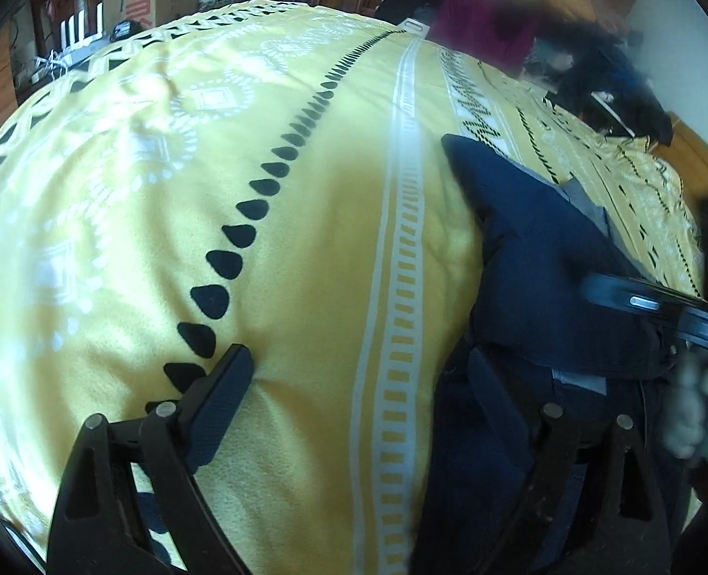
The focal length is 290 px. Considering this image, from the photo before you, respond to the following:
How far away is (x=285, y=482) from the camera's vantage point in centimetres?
9.2

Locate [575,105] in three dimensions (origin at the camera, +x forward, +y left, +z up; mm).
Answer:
(890, -1076, 877)

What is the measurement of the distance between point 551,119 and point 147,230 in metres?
0.979

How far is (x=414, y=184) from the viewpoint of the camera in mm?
212

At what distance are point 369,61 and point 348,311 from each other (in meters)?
0.432

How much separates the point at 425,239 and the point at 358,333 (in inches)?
3.28

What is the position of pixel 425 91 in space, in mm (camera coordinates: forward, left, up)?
(348, -105, 287)

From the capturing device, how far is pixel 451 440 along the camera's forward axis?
0.119m

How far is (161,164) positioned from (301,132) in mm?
111

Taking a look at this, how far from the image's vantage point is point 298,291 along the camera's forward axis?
13.5 centimetres

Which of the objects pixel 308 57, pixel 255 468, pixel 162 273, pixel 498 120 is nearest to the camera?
pixel 255 468

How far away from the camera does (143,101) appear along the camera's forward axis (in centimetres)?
17.0

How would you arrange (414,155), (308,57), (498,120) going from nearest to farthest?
(414,155) < (308,57) < (498,120)

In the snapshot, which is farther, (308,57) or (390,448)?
(308,57)

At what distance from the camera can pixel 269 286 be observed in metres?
0.131

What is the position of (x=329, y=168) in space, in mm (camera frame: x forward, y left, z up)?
(190, 17, 82)

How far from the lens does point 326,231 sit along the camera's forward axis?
6.29 inches

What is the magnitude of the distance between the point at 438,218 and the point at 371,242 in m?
0.063

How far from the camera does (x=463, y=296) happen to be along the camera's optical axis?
0.167m

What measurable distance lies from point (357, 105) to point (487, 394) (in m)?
0.285

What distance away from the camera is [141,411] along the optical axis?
0.084 metres

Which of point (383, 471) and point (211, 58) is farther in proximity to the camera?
point (211, 58)

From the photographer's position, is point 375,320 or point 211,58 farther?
point 211,58
